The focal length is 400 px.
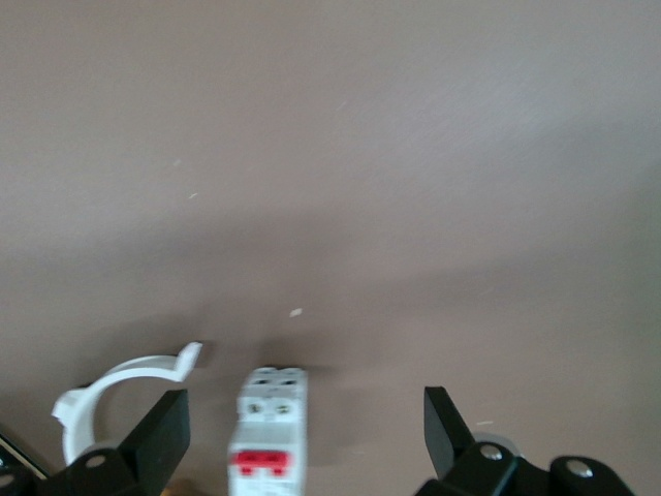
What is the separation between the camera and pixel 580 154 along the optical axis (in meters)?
0.256

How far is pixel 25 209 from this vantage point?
0.265 m

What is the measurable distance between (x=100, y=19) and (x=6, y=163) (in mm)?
113

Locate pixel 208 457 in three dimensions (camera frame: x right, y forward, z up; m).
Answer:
(-0.092, 0.293, -0.154)

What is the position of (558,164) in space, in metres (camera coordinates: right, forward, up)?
(0.146, 0.257, 0.055)

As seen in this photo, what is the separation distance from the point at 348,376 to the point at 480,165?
16.9cm

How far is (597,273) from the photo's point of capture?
26.8 centimetres

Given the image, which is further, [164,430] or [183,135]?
[183,135]

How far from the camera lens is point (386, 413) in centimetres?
28.7

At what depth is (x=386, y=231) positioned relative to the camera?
0.871ft

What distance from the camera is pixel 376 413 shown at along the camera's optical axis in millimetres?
287

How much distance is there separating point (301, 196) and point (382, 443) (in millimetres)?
187

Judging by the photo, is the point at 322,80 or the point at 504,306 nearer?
the point at 322,80

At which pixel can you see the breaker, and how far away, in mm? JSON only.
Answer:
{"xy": [271, 428], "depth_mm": 238}

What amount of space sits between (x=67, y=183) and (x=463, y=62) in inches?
10.53

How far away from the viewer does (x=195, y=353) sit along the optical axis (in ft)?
0.914

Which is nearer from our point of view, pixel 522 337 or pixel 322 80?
pixel 322 80

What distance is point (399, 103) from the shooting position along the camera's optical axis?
0.252 meters
